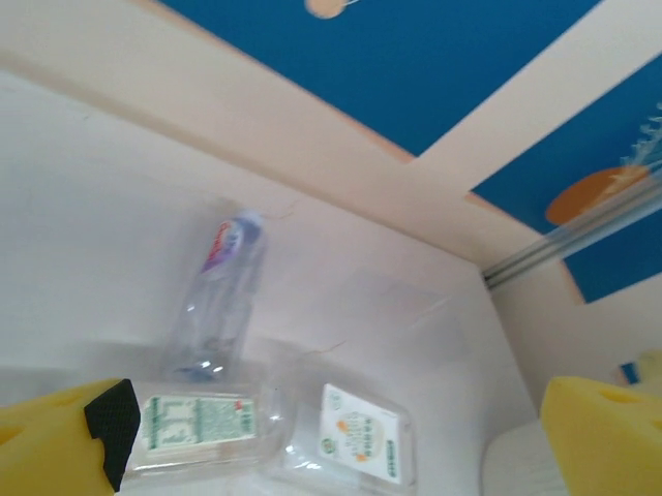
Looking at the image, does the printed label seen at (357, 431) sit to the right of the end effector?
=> Yep
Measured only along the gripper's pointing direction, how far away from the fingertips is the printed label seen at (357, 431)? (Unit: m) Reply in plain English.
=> The forward distance from the fingertips along the approach axis to the printed label seen at (357, 431) is 0.171 m.
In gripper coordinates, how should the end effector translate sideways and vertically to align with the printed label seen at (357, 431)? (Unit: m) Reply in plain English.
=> To line the gripper up with the printed label seen at (357, 431) in its own frame, it should move 0.019 m right and 0.215 m down.
